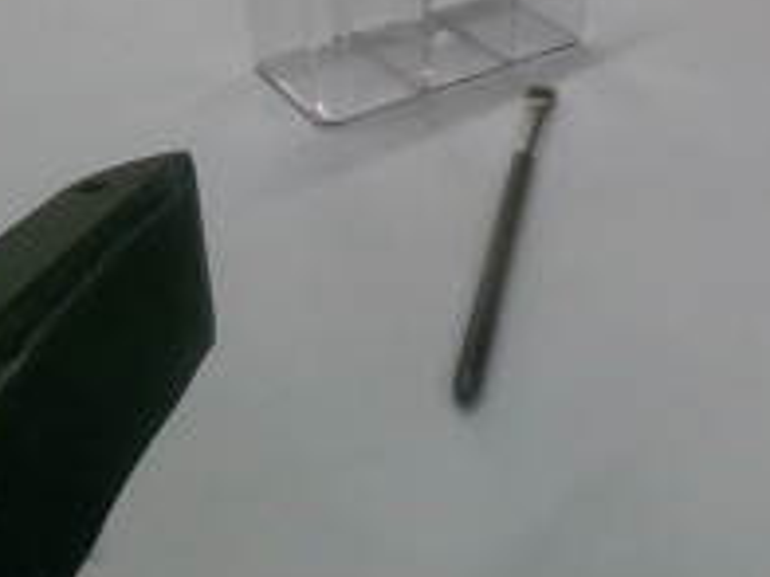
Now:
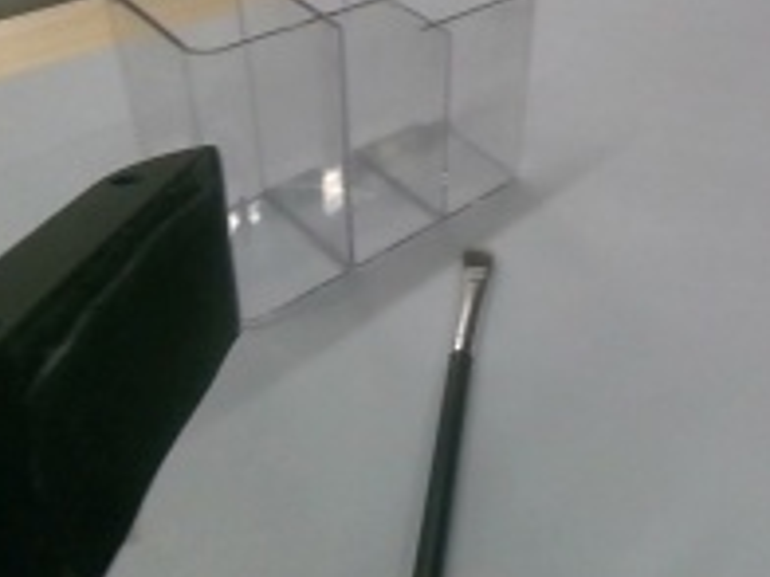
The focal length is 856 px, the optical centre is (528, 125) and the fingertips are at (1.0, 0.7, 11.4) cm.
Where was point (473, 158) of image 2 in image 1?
[539, 24]
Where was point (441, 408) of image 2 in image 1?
[502, 196]
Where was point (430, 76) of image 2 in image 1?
out of view
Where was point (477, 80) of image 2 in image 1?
out of view
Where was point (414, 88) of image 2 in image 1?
out of view
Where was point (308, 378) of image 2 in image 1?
[381, 171]
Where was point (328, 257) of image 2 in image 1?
[404, 83]
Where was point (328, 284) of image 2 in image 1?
[403, 103]
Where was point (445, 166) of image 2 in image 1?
[513, 29]
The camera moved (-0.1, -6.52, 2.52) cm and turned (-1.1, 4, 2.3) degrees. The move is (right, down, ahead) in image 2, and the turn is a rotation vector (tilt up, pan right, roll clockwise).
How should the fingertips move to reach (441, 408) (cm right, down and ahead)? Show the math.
In image 1: (502, 196)
Lens distortion: small
Without the rotation = (502, 196) rotated by (1.1, -4, -2.3) degrees = (445, 182)
Disparity in y = 182 − 408 = -226 px
Pixels from centre = 182 − 125 = 57 px
Depth = (focal length × move down − pixels from centre × move ahead) / disparity = (856 × (-6.52) − 57 × 2.52) / (-226) = (-5581.12 − 143.64) / (-226) = -5724.76 / (-226) = 25.3 cm
Right of the camera = (x − centre x) × depth / focal length = (441 − 528) × 25.3 / 856 = -2.6 cm
Down from the camera = (y − centre y) × depth / focal length = (408 − 125) × 25.3 / 856 = 8.4 cm
Offset = (right, down, depth) − fingertips = (-2.6, 8.4, 25.3) − (1.0, 0.7, 11.4) = (-3.6, 7.7, 13.9) cm
Between the fingers? no
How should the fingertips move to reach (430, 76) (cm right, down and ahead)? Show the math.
In image 1: out of view, so can't triangulate
Estimated depth ≈ 27.5 cm
Right of the camera = (x − centre x) × depth / focal length = (430 − 528) × 27.5 / 856 = -3.1 cm
Down from the camera = (y − centre y) × depth / focal length = (76 − 125) × 27.5 / 856 = -1.6 cm
Offset = (right, down, depth) − fingertips = (-3.1, -1.6, 27.5) − (1.0, 0.7, 11.4) = (-4.1, -2.3, 16.1) cm
Between the fingers? no
